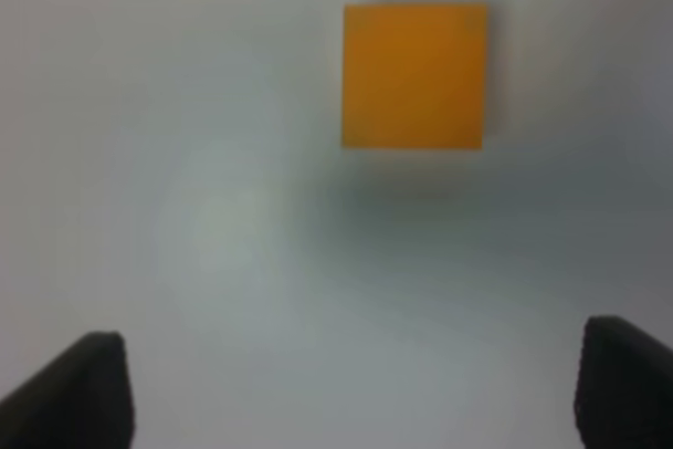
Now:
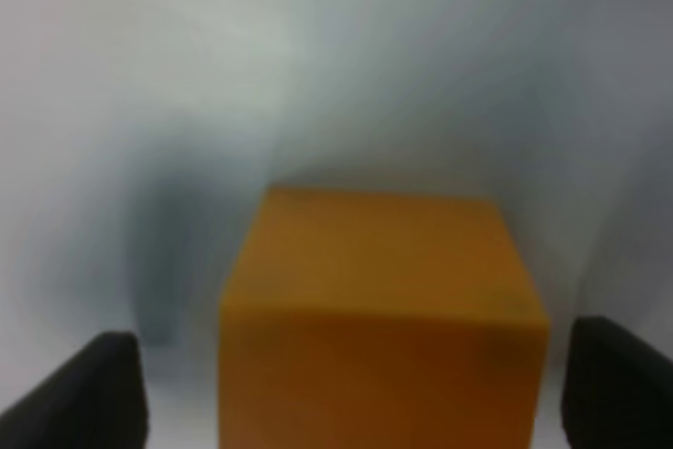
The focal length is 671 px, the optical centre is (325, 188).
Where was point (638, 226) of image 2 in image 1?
[538, 34]
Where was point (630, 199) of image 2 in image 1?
[531, 19]
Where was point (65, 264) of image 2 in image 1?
[246, 73]
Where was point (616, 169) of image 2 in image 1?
[522, 4]
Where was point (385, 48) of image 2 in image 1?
out of view
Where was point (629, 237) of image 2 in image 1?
[534, 41]
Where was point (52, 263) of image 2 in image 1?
[239, 73]
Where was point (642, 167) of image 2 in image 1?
[535, 2]
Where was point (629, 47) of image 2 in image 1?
out of view
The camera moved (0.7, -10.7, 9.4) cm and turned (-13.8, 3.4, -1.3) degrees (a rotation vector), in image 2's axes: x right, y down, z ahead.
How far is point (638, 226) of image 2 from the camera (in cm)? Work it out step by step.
Match in image 1: (538, 34)
Lens distortion: small
Corrected for the turn = (538, 34) rotated by (13.8, -3.4, 1.3) degrees = (517, -140)
Shift in y = -140 - 226 = -366 px
Pixels from centre = -140 - 188 = -328 px
Depth = (focal length * move down - pixels from centre * move ahead) / shift = (671 * (-10.7) - (-328) * 9.4) / (-366) = (-7179.7 - (-3083.2)) / (-366) = -4096.5 / (-366) = 11.2 cm
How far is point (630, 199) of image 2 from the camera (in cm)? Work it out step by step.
Match in image 1: (531, 19)
Lens distortion: small
Corrected for the turn = (531, 19) rotated by (13.8, -3.4, 1.3) degrees = (511, -158)
Shift in y = -158 - 199 = -357 px
Pixels from centre = -158 - 188 = -346 px
Depth = (focal length * move down - pixels from centre * move ahead) / shift = (671 * (-10.7) - (-346) * 9.4) / (-357) = (-7179.7 - (-3252.4)) / (-357) = -3927.3 / (-357) = 11.0 cm
